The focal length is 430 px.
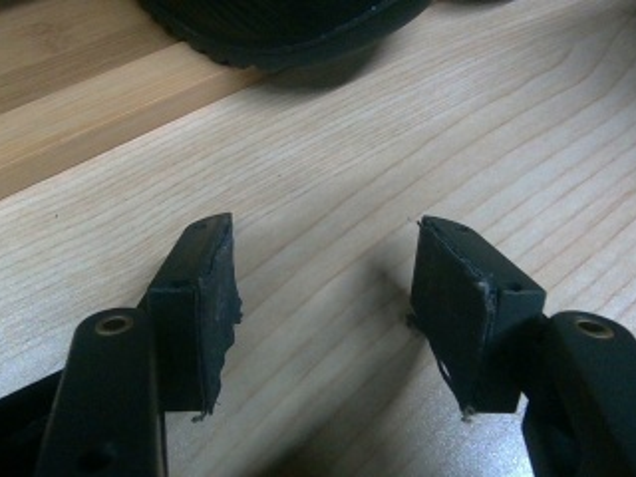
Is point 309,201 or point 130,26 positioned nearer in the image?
point 309,201

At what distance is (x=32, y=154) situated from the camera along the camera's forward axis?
0.113m

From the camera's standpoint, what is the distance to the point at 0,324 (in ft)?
0.328

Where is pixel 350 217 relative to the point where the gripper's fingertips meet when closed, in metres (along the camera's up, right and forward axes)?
(0.013, 0.008, 0.009)

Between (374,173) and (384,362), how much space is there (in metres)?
0.055

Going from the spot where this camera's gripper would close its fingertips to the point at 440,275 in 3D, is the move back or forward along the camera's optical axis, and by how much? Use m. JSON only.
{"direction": "back", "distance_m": 0.028}

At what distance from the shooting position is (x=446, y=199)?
0.128 meters

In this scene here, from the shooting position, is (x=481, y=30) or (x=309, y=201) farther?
(x=481, y=30)

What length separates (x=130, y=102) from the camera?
12.4 centimetres

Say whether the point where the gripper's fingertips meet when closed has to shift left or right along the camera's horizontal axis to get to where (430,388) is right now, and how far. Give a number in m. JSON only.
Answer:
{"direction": "right", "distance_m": 0.025}

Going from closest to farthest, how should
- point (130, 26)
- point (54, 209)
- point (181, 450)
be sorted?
point (181, 450), point (54, 209), point (130, 26)

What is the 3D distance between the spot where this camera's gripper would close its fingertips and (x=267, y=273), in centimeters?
1.5

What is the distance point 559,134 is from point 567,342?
100 mm

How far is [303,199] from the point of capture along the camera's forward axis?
124 millimetres

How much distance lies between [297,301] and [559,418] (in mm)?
61

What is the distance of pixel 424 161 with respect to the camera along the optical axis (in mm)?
134

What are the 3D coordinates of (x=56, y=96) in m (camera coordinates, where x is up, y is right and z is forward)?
(0.042, -0.078, 0.122)

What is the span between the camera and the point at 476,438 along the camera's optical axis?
0.320 feet

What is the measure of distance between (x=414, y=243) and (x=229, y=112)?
71 mm

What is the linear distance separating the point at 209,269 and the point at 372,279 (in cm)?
5.2

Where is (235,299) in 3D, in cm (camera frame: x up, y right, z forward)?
(-1.5, -2.0, 10.4)

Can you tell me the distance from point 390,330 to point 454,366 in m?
0.027

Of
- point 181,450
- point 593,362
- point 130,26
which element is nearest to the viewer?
point 593,362

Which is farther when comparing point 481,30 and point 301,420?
point 481,30

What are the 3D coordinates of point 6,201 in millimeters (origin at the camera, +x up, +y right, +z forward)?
(10, -89, 116)

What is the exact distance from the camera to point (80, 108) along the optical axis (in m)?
0.121

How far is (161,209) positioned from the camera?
11.9 centimetres
